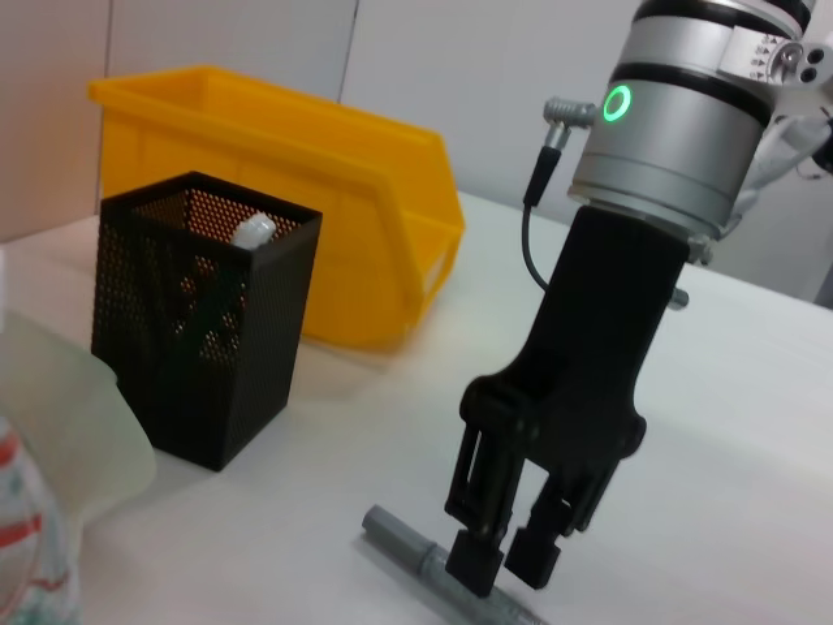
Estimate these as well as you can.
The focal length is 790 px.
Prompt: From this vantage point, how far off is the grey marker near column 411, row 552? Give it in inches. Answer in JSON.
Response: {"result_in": 12.8}

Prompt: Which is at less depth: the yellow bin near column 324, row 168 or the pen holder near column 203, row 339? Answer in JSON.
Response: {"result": "pen holder"}

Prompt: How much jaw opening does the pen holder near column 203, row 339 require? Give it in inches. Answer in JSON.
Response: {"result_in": 3.7}

